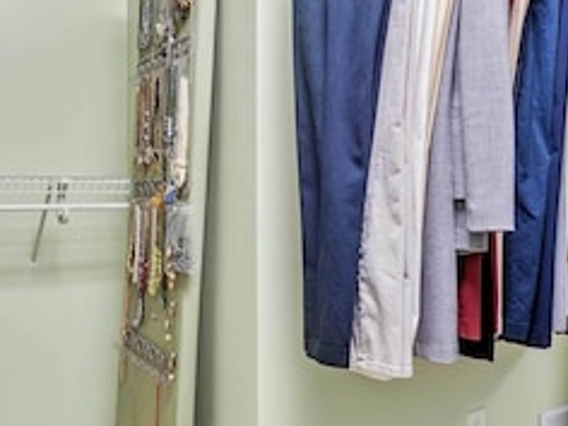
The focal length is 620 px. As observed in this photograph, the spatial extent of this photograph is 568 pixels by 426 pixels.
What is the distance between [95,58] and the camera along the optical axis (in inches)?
90.4

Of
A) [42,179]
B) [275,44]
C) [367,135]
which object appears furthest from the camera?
[42,179]

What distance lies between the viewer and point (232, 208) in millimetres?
1625

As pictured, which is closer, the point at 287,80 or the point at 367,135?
the point at 367,135

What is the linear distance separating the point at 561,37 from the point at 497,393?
1137 millimetres

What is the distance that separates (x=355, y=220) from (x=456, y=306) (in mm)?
257

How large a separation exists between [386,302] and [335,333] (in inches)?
5.1

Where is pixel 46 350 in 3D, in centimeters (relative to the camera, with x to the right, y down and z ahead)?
(-80, 48, 226)

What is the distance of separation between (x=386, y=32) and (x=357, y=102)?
0.14m

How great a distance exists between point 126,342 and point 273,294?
2.46 feet

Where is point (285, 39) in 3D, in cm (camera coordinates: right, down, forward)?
(2, -42, 152)

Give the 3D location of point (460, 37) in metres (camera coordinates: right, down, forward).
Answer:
(0.35, -0.34, 1.17)

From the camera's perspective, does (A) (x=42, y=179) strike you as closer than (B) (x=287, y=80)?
No

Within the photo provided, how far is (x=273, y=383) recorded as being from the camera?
1.52 meters

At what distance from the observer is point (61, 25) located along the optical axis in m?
2.24

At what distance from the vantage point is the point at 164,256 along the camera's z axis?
1.75 m

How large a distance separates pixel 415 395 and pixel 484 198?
820mm

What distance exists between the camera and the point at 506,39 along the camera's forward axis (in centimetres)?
115

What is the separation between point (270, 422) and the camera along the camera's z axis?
1.51 meters

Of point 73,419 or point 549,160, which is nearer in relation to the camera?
point 549,160

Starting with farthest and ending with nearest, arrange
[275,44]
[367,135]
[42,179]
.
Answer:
[42,179] > [275,44] > [367,135]

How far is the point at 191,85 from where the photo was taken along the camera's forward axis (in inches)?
65.0

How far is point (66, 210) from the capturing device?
205 cm
